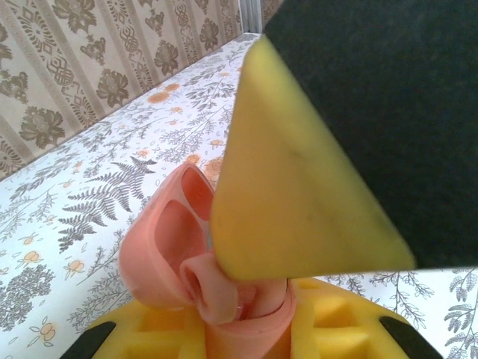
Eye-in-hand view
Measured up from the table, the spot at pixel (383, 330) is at 7 in.
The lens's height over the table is 10 in.
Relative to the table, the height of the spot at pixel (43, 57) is 4 in.
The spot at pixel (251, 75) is 9 in above the table.
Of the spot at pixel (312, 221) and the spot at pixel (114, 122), the spot at pixel (312, 221) is higher.
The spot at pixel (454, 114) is 9 in above the table.
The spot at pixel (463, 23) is 9 in above the table.
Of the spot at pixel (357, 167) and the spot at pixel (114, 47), the spot at pixel (114, 47) is lower.
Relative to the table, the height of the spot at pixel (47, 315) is 0 in.
